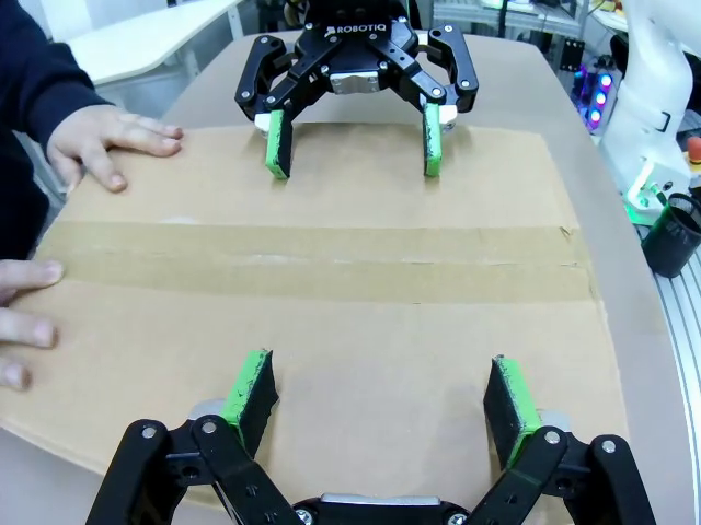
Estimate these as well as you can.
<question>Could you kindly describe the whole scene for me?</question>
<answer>A flat brown cardboard surface with strips of tape across it lies on a table, and a person in dark sleeves has their hands at its left side. One black gripper reaches in from the top and another from the bottom, both with green-edged fingertips. At the right are part of a white robot arm, a black cylindrical container and some colorful lights.</answer>
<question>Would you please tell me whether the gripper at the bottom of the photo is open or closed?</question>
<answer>It is open.</answer>
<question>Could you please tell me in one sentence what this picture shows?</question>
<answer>Two black robotic grippers with green-edged fingertips face each other over a taped piece of brown cardboard, with a person's hands at the left.</answer>
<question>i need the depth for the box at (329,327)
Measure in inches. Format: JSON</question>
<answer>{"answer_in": 7.7}</answer>
